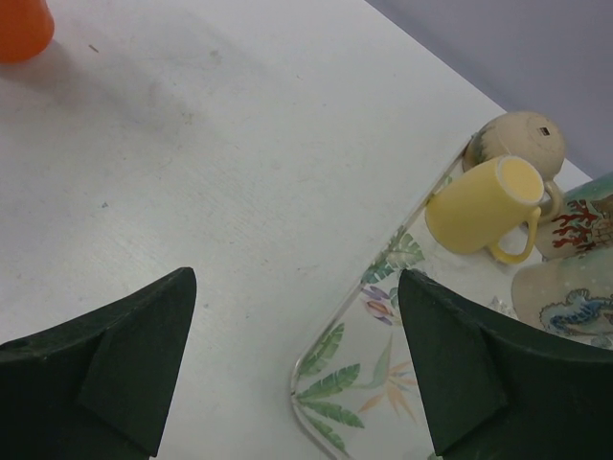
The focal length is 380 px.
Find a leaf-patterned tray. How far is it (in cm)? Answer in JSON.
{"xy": [356, 402], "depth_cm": 34.0}
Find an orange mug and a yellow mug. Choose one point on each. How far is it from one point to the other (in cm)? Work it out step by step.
Orange mug: pixel (26, 19), depth ≈ 32.6 cm
Yellow mug: pixel (496, 195), depth ≈ 35.3 cm
Gap in the image plane ≈ 45.0 cm
Depth gap = 35.3 − 32.6 = 2.7 cm
Straight-line distance = √(gap in the image plane² + depth gap²) = √(45.0² + 2.7²) = 45.1 cm
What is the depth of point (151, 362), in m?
0.10
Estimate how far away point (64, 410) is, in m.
0.07
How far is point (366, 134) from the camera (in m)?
0.47
